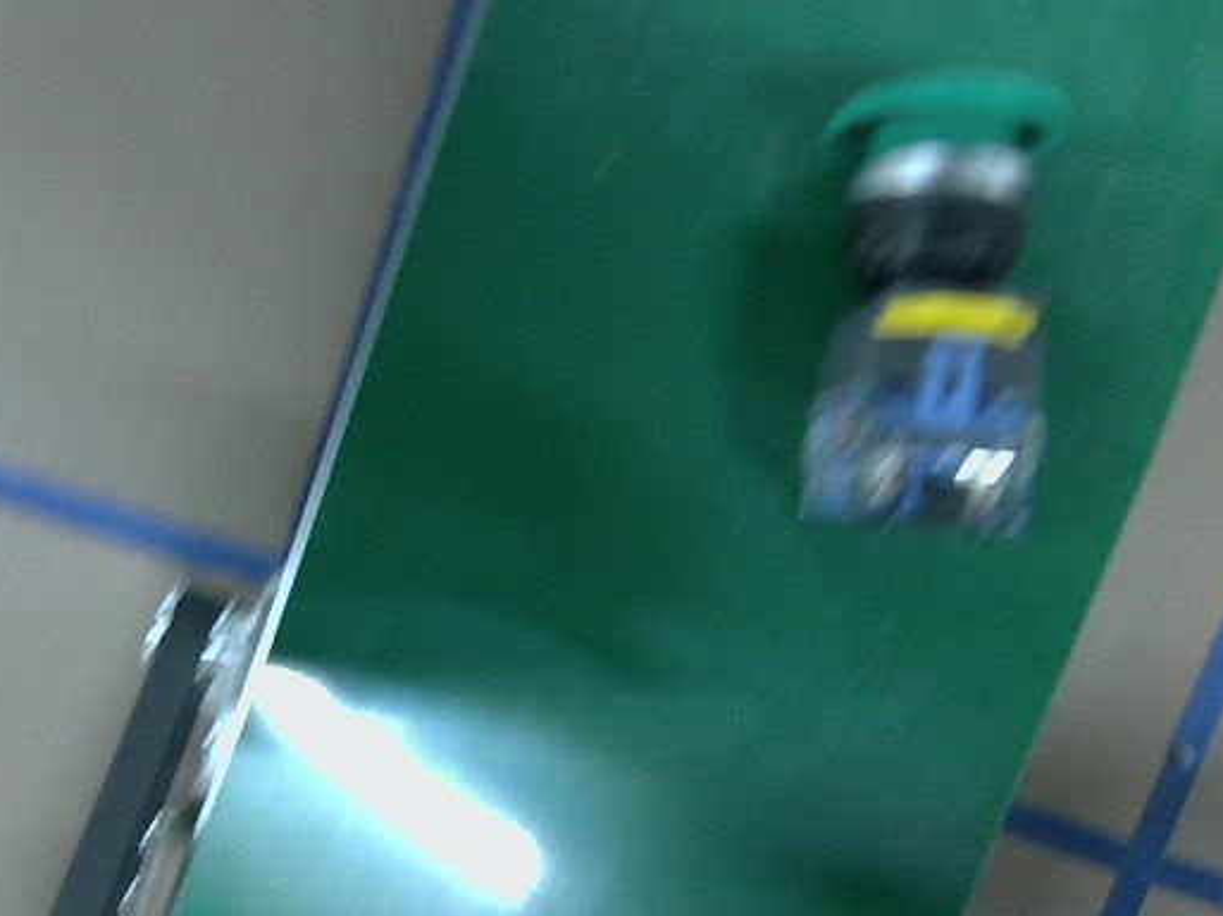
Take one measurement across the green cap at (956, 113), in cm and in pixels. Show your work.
Physical span ≈ 4.3 cm
Endpoints: (832, 120), (1070, 107)
Span in the image = sqrt((1070 - 832)^2 + (120 - 107)^2) = 238 px
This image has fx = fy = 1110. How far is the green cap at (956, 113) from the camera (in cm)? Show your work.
Distance = focal length * physical span / span in the image = 1110 * 4.3 / 238 = 20.1 cm
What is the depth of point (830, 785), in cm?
21.5
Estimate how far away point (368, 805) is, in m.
0.215
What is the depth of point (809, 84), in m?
0.202
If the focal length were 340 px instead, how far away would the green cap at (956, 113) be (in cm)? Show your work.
Distance = focal length * physical span / span in the image = 340 * 4.3 / 238 = 6.1 cm
